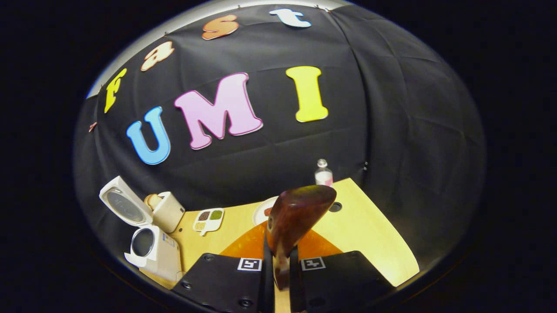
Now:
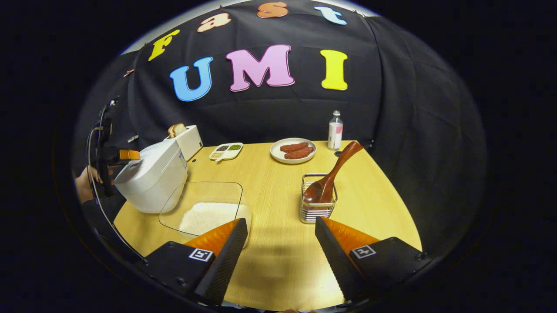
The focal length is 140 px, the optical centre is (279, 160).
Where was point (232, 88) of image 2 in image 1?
[193, 145]
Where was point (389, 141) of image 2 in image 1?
[386, 162]
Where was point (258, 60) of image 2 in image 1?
[212, 102]
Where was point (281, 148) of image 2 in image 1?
[265, 213]
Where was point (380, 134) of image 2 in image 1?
[374, 156]
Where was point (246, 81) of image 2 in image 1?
[205, 134]
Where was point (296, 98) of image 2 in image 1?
[269, 144]
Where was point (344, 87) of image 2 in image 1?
[324, 113]
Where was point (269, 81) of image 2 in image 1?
[232, 130]
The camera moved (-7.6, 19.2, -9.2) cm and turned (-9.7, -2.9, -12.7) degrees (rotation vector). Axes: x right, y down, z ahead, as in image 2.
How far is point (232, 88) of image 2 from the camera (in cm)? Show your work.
In image 1: (193, 145)
Lens distortion: too large to triangulate
Estimated depth: about 63.7 cm
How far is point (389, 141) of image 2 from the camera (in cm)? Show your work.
In image 1: (386, 162)
Lens distortion: too large to triangulate
Estimated depth: about 69.0 cm
